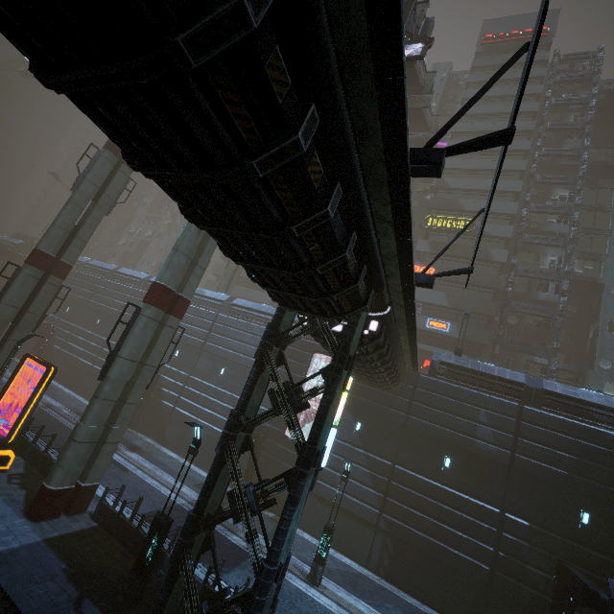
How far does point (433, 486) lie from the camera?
60.0ft

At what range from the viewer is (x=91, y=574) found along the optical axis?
10.3 meters

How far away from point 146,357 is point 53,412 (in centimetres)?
1595

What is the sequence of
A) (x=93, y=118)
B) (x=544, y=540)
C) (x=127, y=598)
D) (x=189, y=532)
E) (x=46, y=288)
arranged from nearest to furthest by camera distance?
1. (x=93, y=118)
2. (x=189, y=532)
3. (x=127, y=598)
4. (x=544, y=540)
5. (x=46, y=288)

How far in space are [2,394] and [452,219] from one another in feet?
130

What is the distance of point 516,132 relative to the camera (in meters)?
36.8

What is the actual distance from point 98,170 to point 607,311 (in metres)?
44.6

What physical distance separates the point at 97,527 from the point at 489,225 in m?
39.4

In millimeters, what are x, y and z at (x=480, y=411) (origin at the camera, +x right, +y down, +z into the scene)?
(10691, 6426, 18953)

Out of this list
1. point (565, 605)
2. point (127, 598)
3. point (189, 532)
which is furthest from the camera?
point (565, 605)

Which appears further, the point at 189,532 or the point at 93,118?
the point at 189,532

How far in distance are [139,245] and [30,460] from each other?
172 feet

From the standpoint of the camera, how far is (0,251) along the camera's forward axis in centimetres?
4262

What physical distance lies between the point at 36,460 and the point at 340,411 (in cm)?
1583

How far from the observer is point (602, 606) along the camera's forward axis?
12.1m

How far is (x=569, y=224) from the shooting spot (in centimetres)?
3216

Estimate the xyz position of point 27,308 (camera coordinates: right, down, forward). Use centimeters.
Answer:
(-1691, 9, 1856)

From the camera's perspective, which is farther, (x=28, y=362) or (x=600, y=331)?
(x=600, y=331)

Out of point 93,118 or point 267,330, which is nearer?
point 93,118

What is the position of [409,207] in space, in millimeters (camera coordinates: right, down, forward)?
(2092, -2033, 6285)

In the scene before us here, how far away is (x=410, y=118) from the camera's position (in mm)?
31453

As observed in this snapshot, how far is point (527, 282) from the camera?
3275 cm

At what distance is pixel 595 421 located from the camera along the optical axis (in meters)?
17.4
